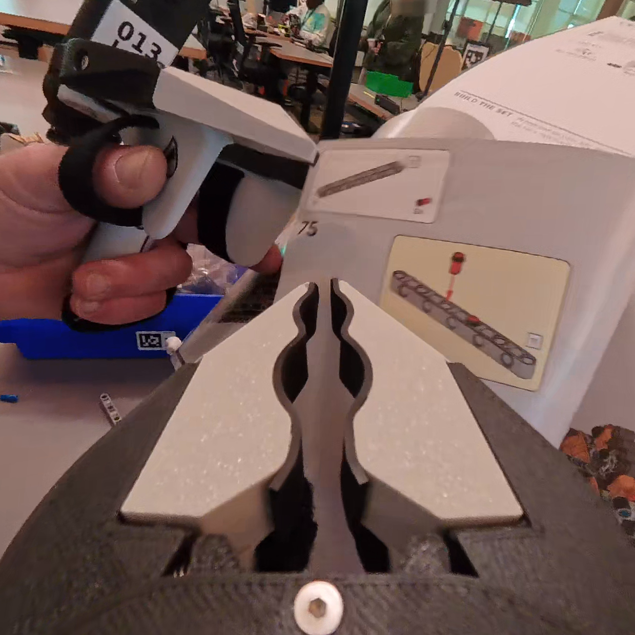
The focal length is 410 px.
Compute the depth of the booklet near [497, 237] in camera coordinates. (in m) Number only.
0.135

How much is the distance from the booklet near [497, 237] to the spot at pixel [456, 142], in m? Number only.
0.038

The spot at pixel [456, 142] and the spot at pixel [118, 539]: which of them is farther from the lens?
spot at pixel [456, 142]

How far off is the spot at pixel [171, 24] from whoever took this picture, in m? Number only.
0.222

Give the depth of the spot at pixel [414, 375] relative to the camera. (in m) Number only.
0.091

what is distance of the spot at pixel [602, 538] to the camera
(in m) Number only.
0.060

The spot at pixel [362, 198] nearer to the lens than the spot at pixel [287, 217]? (Y/N)
Y

